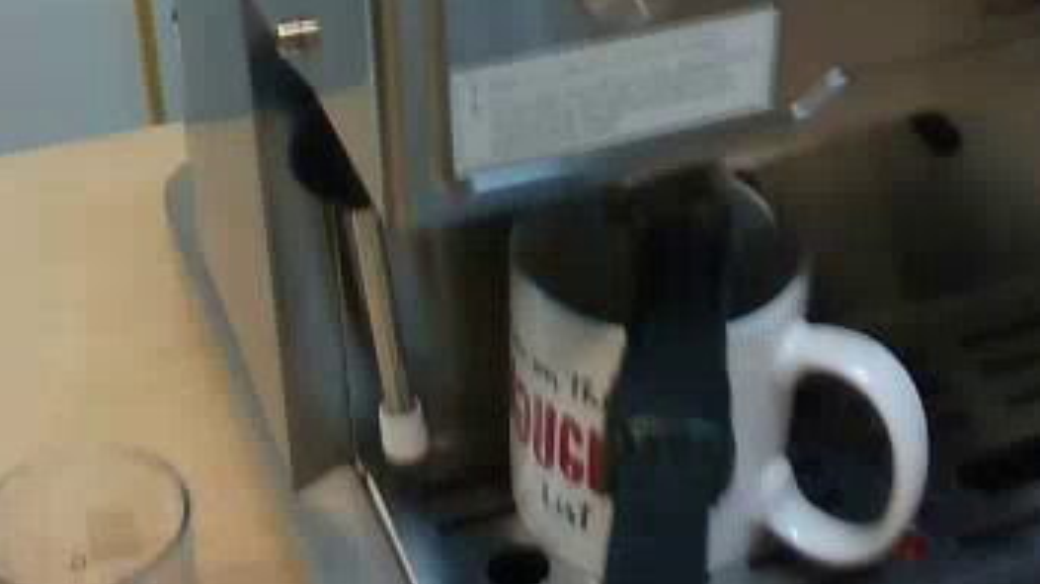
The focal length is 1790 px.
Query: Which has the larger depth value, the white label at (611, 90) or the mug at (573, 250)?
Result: Of the white label at (611, 90) and the mug at (573, 250), the one with the larger depth is the mug.
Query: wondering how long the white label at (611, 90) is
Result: In the real world, the longest dimension of the white label at (611, 90) is about 6.8 cm.
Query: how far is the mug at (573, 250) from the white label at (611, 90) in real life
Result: Going straight from the white label at (611, 90) to the mug at (573, 250) covers 12.2 cm.
